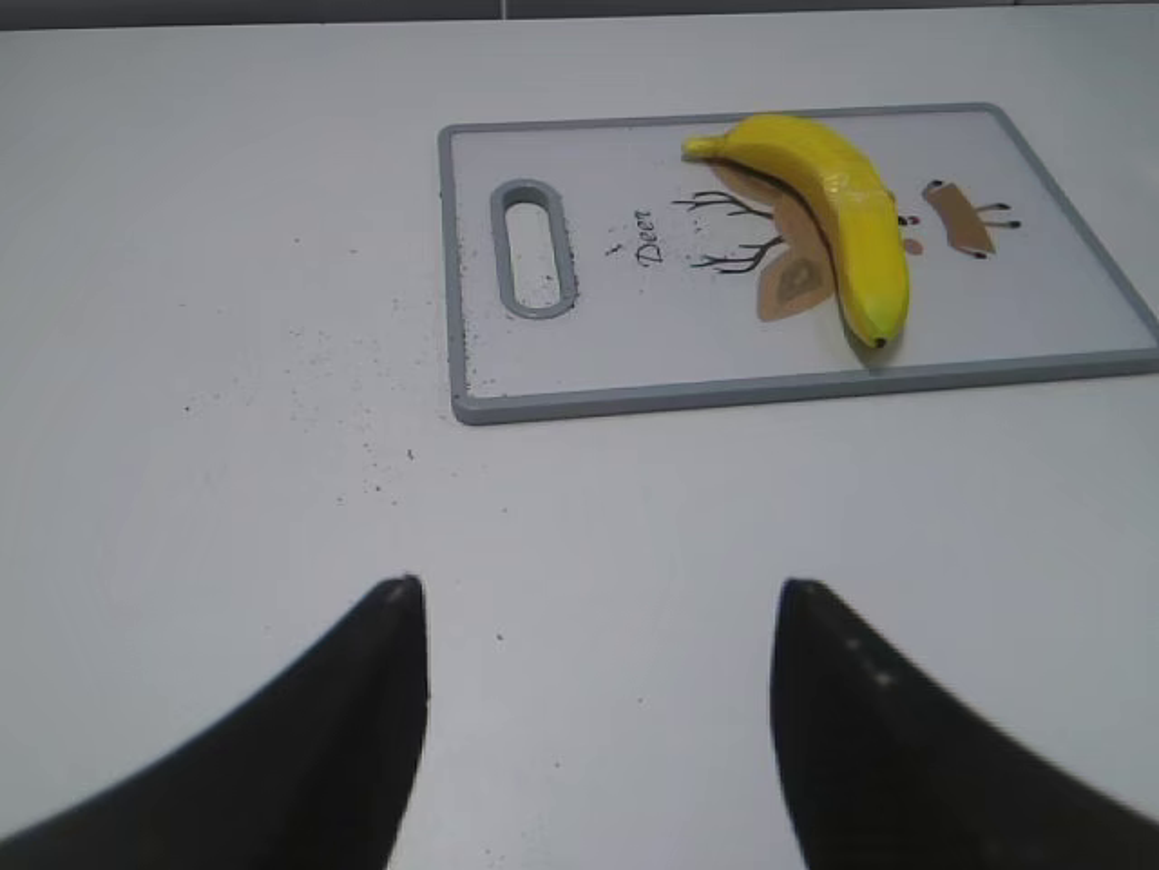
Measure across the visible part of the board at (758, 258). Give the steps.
Real size: about 35.8 cm
Edge pixels: (447, 275), (1098, 241)
Apparent size = sqrt((1098 - 447)^2 + (275 - 241)^2) = 652 px
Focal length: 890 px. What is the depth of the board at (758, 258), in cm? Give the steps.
Depth = focal length * real size / apparent size = 890 * 35.8 / 652 = 48.9 cm
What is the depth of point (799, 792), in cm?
10.7
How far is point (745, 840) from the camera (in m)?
0.305
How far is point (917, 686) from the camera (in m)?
0.090
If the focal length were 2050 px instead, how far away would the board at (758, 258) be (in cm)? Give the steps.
Depth = focal length * real size / apparent size = 2050 * 35.8 / 652 = 112.6 cm
